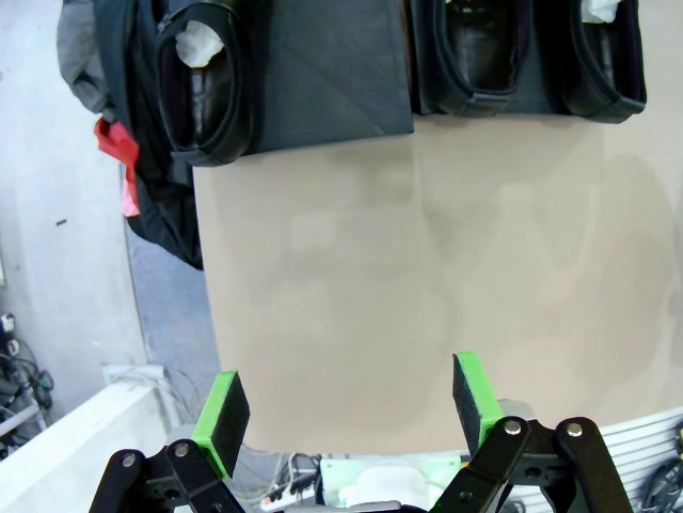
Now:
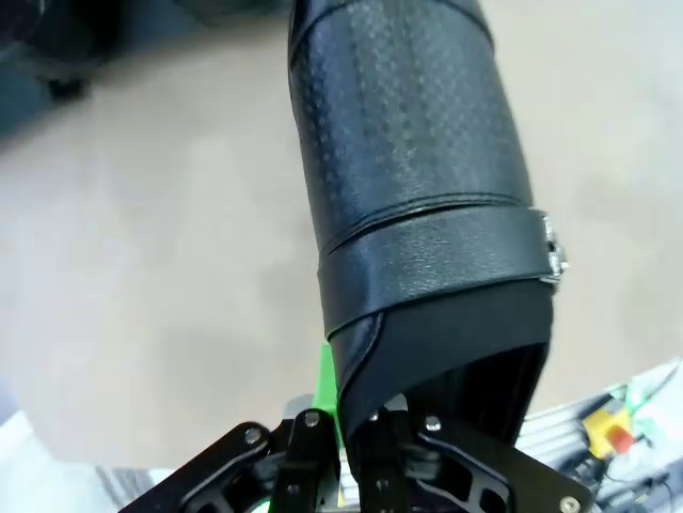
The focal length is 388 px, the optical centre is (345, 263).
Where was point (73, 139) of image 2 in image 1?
[385, 155]
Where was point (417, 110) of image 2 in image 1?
out of view
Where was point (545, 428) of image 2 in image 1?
[652, 434]
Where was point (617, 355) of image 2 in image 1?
out of view
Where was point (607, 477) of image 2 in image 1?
out of view
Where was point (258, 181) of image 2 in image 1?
[546, 221]
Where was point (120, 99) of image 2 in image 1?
[439, 132]
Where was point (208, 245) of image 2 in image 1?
[502, 264]
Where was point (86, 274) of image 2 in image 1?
[380, 275]
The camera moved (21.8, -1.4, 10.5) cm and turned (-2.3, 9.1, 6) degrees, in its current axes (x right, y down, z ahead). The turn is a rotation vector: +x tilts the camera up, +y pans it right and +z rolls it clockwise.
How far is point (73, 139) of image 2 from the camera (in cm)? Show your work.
In image 1: (385, 155)
Lens distortion: too large to triangulate
Depth by eye ≈ 28.2 cm
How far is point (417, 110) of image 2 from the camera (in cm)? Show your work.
In image 1: out of view, so can't triangulate
Depth by eye ≈ 10.1 cm
